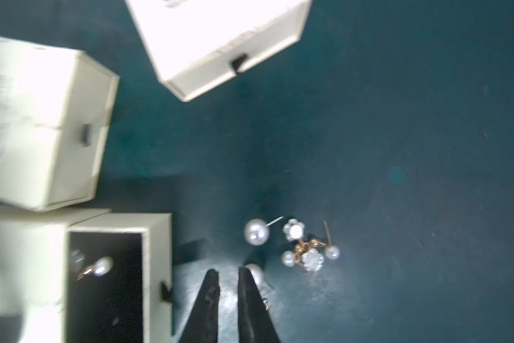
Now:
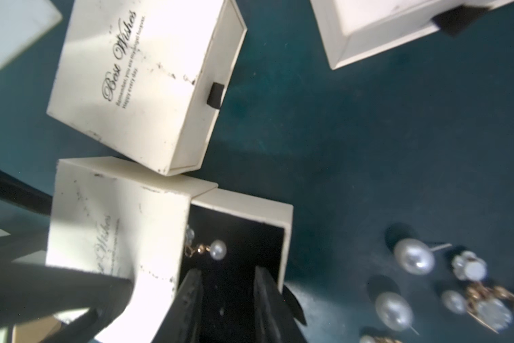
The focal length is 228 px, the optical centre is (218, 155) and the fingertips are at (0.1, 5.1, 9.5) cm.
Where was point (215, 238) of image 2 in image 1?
[101, 257]
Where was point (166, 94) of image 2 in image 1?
[35, 141]
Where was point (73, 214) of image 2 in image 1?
out of view
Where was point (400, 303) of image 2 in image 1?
[254, 269]
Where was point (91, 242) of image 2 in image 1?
out of view
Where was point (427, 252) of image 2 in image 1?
[263, 226]
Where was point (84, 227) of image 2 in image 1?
out of view
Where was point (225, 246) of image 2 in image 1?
[112, 261]
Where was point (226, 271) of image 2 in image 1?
[115, 283]
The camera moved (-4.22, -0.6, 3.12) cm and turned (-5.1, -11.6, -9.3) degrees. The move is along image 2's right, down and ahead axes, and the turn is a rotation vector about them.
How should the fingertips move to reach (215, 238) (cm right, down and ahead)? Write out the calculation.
Same point in image 1: (101, 257)
Lens distortion: small
With the camera's turn undone = (101, 257) rotated by (5.1, 11.6, 9.3) degrees = (145, 212)
Disparity in x = 145 - 215 = -70 px
Pixels from centre = 145 - 218 = -73 px
Depth = (focal length * move right - pixels from centre * move ahead) / disparity = (228 * (-4.22) - (-73) * 3.12) / (-70) = (-962.16 - (-227.76)) / (-70) = -734.4 / (-70) = 10.5 cm
Right of the camera ~ -0.1 cm
Down from the camera ~ 3.6 cm
Offset = (right, down, depth) - fingertips = (-0.1, 3.6, 10.5) - (0.1, 5.1, 9.5) = (-0.2, -1.5, 1.0) cm
Would the fingertips close on that exact spot? no
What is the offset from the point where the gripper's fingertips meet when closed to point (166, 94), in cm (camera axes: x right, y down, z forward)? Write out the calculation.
Same point in image 1: (35, 141)
Lens distortion: small
With the camera's turn undone = (35, 141) rotated by (5.1, 11.6, 9.3) degrees = (105, 101)
Disparity in x = 105 - 166 = -61 px
Pixels from centre = 105 - 218 = -113 px
Depth = (focal length * move right - pixels from centre * move ahead) / disparity = (228 * (-4.22) - (-113) * 3.12) / (-61) = (-962.16 - (-352.56)) / (-61) = -609.6 / (-61) = 10.0 cm
Right of the camera ~ -2.3 cm
Down from the camera ~ -2.5 cm
Offset = (right, down, depth) - fingertips = (-2.3, -2.5, 10.0) - (0.1, 5.1, 9.5) = (-2.4, -7.6, 0.5) cm
Would the fingertips close on that exact spot? no
